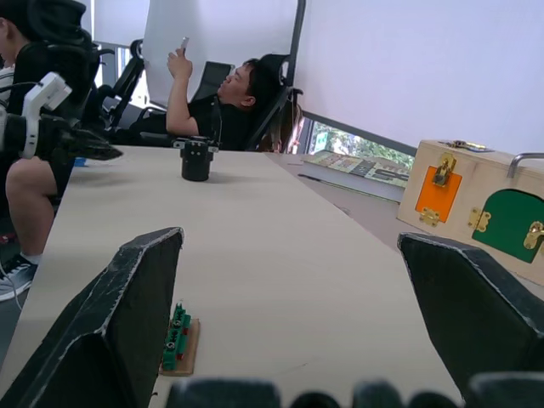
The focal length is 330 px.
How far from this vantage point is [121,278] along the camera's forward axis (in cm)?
6.7

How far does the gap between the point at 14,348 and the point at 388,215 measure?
1.601 feet

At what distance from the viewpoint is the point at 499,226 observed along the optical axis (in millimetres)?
420

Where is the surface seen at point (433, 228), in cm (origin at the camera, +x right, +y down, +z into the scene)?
(23.1, 3.2, 48.5)

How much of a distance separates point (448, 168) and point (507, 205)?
8.7cm

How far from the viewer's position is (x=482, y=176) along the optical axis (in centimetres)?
43.3

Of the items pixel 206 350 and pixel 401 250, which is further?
pixel 206 350

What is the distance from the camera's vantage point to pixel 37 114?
427 mm

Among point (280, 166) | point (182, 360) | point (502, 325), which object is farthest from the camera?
point (280, 166)

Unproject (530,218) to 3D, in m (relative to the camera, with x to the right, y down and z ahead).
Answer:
(0.306, 0.015, 0.396)

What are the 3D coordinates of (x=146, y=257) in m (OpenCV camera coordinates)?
(-0.029, 0.012, 0.076)

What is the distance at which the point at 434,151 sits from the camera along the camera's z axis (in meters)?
0.480

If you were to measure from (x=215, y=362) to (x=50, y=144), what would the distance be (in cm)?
39.0

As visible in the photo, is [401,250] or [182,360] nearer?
[401,250]

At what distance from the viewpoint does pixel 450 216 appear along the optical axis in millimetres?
465

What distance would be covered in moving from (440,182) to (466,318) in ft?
1.470

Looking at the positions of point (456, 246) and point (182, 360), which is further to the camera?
point (182, 360)

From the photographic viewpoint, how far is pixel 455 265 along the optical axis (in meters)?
0.077

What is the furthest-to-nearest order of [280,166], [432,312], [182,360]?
[280,166]
[182,360]
[432,312]

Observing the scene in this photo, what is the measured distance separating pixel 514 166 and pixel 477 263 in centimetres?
41.3

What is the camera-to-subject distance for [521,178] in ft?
1.318

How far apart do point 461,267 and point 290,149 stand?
148.2 centimetres

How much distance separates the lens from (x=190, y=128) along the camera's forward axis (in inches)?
48.82
